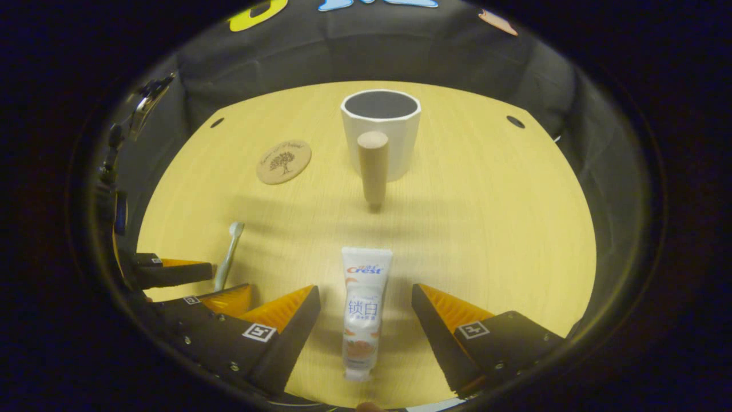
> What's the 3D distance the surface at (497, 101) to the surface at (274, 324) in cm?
63.7 cm
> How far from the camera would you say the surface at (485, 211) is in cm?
18.7 cm
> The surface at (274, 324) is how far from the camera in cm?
7.7 cm
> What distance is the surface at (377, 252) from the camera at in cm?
17.3 cm
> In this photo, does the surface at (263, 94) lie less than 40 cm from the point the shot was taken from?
no
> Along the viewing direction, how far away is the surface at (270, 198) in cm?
21.4 cm
